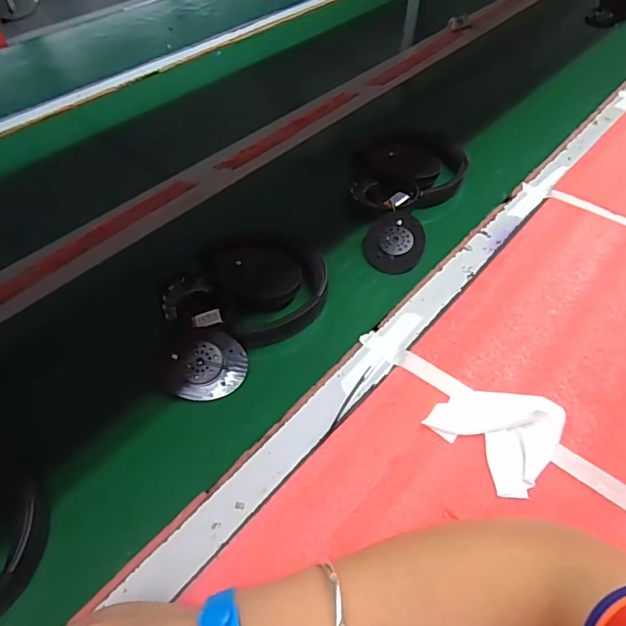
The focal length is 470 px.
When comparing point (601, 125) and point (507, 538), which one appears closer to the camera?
point (507, 538)

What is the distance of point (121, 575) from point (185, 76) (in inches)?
36.26

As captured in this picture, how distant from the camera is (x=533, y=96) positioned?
0.909 meters

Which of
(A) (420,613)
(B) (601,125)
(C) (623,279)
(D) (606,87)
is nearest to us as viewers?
(A) (420,613)

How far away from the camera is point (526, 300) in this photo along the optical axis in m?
0.504

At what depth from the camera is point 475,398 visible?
427 millimetres

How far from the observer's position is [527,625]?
27.2 centimetres

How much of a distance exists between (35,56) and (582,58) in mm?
1141

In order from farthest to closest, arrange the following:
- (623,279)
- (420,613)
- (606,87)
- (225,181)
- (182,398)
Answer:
1. (606,87)
2. (225,181)
3. (623,279)
4. (182,398)
5. (420,613)

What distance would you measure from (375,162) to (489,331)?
301mm

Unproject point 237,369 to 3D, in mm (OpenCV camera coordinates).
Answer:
(-73, 54, 456)

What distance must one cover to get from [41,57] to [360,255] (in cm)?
90.7

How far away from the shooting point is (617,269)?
53.3 cm

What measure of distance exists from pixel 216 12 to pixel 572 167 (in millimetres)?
950

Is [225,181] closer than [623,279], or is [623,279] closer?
[623,279]

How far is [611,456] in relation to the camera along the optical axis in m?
0.393

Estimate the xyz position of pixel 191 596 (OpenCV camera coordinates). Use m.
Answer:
(-0.086, 0.200, 0.335)

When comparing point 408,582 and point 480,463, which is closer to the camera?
point 408,582

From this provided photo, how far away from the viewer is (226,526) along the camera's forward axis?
1.217 ft

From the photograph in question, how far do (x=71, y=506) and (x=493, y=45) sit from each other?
5.232 feet

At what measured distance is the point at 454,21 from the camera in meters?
1.010

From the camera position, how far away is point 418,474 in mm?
387

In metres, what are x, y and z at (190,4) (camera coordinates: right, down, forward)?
(-0.299, -0.754, 1.157)
